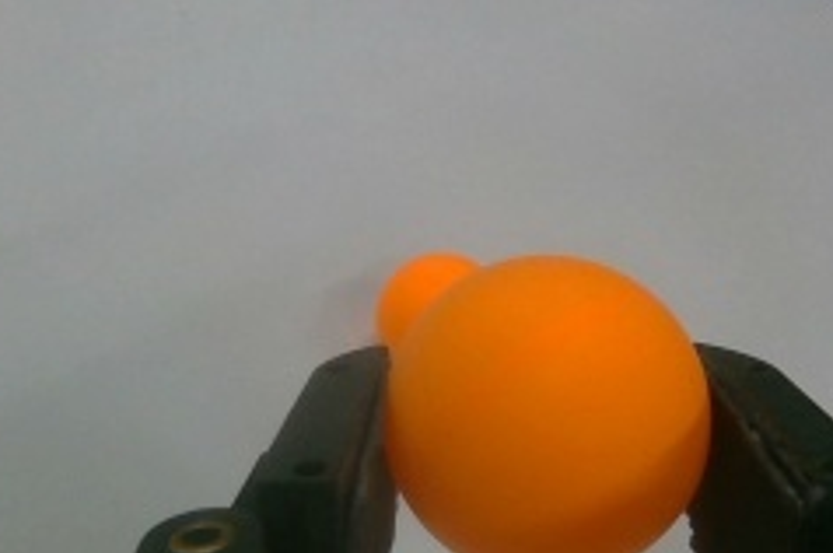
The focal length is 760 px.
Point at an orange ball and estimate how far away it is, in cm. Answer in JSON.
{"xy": [551, 411], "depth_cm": 7.1}
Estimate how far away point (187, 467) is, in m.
0.208
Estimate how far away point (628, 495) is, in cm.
7.3
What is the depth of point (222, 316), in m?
0.237
